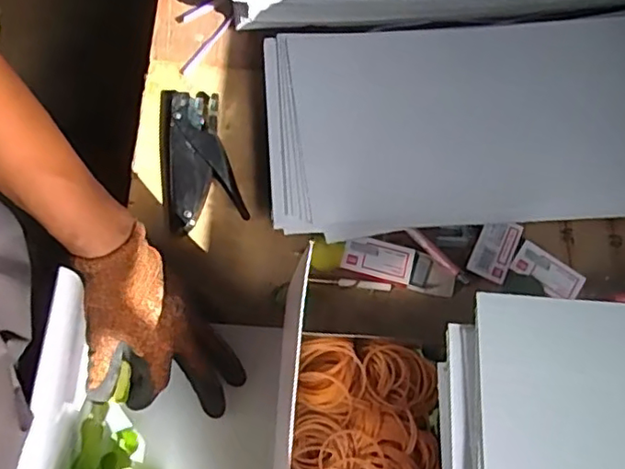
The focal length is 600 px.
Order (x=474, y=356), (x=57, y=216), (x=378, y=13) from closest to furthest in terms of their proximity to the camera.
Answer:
(x=474, y=356)
(x=57, y=216)
(x=378, y=13)

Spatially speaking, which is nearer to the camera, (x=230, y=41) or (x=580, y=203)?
(x=580, y=203)

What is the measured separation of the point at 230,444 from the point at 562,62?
516 mm

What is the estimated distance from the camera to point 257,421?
524 mm

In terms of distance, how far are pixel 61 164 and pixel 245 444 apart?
275 millimetres

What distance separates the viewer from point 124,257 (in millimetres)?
449

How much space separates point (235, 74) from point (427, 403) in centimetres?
41.9

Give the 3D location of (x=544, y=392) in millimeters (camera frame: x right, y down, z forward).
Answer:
(148, 100, 385)

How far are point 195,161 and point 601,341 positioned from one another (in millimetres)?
408

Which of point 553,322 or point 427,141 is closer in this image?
point 553,322

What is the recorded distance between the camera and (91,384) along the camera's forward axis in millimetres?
482

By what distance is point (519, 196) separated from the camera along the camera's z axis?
616mm

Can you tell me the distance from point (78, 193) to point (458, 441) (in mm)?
313

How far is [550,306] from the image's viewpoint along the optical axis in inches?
15.56

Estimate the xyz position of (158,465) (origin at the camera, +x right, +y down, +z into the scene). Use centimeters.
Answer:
(-12.9, 19.3, 50.5)

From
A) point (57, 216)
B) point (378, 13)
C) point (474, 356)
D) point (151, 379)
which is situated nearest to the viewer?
point (474, 356)

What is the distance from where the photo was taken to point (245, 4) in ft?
2.153

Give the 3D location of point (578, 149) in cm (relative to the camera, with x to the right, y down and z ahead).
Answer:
(27.9, -8.9, 63.3)

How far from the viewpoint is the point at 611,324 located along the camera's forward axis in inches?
15.46

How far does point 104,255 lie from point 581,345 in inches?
13.23

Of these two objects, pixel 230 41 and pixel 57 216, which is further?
pixel 230 41

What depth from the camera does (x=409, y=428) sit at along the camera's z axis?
484 mm

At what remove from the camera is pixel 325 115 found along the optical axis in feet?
2.118
